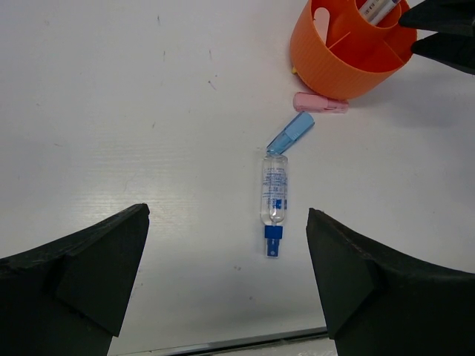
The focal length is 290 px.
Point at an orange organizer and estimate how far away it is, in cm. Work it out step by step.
Position in the image: (361, 53)
Edge pixels: (290, 49), (410, 49)
Apparent span = 410 - 290 = 120 px
Actual span: about 15.3 cm
Depth = focal length * actual span / apparent span = 290 * 15.3 / 120 = 37.0 cm
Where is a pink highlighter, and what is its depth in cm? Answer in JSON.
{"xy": [310, 103], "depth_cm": 41.6}
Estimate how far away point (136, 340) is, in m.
0.328
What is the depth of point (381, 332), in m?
0.073
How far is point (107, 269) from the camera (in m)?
0.104
